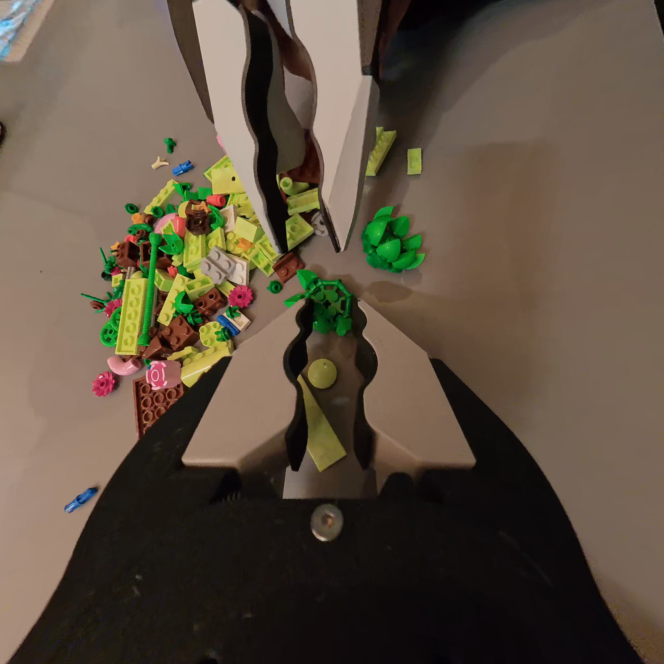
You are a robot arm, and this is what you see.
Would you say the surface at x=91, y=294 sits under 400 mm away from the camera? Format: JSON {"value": true}
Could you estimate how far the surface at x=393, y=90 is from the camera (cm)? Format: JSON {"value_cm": 19.2}
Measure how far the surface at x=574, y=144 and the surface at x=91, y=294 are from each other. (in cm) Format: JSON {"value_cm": 32.0}
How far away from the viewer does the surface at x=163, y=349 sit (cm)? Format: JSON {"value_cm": 16.0}
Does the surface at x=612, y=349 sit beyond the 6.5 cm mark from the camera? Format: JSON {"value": true}
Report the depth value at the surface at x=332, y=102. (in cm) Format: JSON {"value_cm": 10.6}
